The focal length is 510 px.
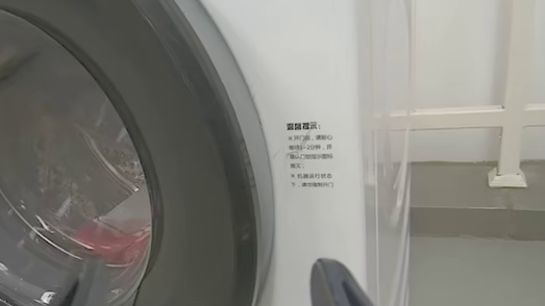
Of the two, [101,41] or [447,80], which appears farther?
[447,80]

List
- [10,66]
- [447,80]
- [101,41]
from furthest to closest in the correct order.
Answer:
[447,80], [10,66], [101,41]

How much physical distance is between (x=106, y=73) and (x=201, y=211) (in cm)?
10.9

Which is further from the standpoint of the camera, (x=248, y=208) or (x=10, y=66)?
(x=10, y=66)

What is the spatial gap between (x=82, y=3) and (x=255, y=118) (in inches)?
4.96

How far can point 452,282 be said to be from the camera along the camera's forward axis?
0.948 m

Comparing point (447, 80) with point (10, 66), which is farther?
point (447, 80)

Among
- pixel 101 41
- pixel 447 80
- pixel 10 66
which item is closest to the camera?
pixel 101 41

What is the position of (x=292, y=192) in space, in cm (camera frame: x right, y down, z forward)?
(1.2, 2.6, 33.6)

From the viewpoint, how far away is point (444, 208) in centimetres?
102.8

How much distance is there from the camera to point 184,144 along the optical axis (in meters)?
0.306

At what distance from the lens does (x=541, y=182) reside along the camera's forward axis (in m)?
1.104

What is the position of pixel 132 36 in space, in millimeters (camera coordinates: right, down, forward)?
(-81, -67, 289)

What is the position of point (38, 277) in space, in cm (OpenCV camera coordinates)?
(-23.9, 12.8, 48.1)

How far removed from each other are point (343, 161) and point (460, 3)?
757 mm

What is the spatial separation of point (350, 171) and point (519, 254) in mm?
839

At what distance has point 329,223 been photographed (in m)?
0.337

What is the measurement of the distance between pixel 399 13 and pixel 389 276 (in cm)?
23.5

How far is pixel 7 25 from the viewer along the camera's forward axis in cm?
35.9

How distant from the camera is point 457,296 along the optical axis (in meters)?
0.913

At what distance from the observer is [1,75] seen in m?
0.421

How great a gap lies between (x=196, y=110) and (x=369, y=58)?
0.355ft

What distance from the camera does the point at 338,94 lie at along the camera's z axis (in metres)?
0.305
